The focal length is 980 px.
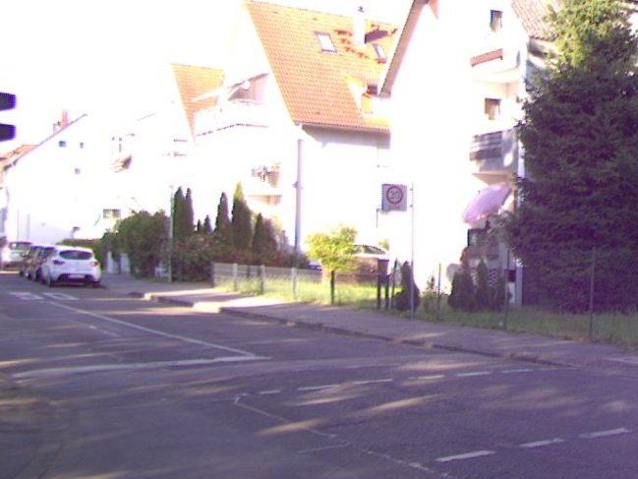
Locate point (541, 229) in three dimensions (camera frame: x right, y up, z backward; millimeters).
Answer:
(5337, 236, -23200)

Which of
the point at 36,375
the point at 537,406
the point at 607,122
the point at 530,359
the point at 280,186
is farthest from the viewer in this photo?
the point at 280,186

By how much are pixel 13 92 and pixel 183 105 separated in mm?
54055

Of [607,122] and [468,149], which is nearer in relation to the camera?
[607,122]

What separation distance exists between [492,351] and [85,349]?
6.09 meters

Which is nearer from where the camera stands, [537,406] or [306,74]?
[537,406]

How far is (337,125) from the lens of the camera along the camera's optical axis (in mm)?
44778

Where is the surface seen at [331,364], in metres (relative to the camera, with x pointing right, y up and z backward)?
(0.19, -1.56, -12.91)

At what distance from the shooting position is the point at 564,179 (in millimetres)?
22991

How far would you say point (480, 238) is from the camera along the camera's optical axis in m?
29.3

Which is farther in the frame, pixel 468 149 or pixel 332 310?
pixel 468 149

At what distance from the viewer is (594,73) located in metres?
23.3

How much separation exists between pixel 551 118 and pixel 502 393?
15344 millimetres

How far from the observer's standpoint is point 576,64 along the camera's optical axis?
23305mm

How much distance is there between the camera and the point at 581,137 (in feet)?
76.2

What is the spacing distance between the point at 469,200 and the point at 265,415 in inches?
812

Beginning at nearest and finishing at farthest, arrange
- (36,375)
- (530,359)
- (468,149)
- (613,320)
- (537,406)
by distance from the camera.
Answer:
(537,406)
(36,375)
(530,359)
(613,320)
(468,149)

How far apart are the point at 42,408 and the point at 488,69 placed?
2136 cm

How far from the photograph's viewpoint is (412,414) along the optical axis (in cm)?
893

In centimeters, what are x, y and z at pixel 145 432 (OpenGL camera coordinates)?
(-139, -154, -856)

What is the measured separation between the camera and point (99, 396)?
1078 centimetres

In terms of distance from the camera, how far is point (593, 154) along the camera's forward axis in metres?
23.3

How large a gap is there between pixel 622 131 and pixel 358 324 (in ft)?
28.3
